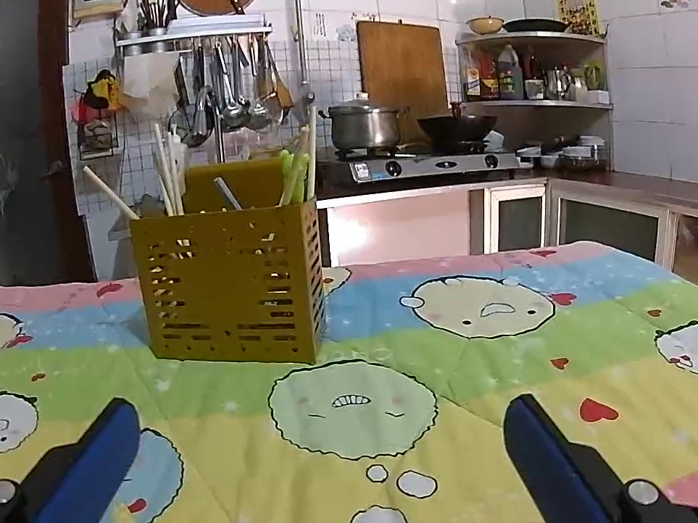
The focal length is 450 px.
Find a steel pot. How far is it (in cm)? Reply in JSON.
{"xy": [359, 124], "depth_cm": 145.3}
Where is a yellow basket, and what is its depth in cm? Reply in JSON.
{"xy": [230, 284], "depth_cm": 35.8}
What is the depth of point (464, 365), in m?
0.32
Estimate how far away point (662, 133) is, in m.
1.46
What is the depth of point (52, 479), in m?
0.07
